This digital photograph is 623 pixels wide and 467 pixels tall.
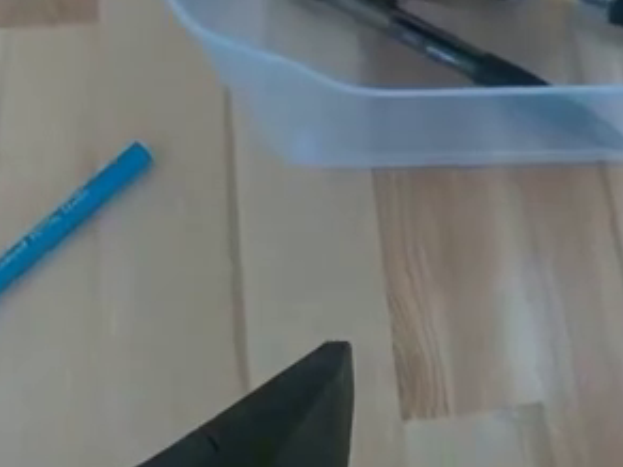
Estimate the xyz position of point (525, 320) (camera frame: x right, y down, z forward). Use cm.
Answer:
(6.7, 2.7, 20.8)

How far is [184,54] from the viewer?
0.805ft

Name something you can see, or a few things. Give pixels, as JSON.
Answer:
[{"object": "clear bin", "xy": [446, 126]}]

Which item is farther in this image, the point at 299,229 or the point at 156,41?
the point at 156,41

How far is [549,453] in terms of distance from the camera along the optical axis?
19.5 cm

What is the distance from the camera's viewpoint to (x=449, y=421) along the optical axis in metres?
0.20

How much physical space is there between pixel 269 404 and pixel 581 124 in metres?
0.17

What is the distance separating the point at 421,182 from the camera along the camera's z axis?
22.5 centimetres

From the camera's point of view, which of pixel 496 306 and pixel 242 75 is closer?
pixel 496 306

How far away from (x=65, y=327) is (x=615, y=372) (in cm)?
16.7

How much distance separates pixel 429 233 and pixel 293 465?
5.96 inches

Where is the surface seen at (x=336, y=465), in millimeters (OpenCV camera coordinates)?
(4, 32, 94)

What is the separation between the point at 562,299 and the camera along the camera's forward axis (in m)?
0.21

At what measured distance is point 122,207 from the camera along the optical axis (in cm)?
23.0

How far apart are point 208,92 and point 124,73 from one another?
29 mm

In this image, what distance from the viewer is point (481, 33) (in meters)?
0.24

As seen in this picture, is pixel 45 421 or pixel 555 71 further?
pixel 555 71

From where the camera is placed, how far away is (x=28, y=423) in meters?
0.21
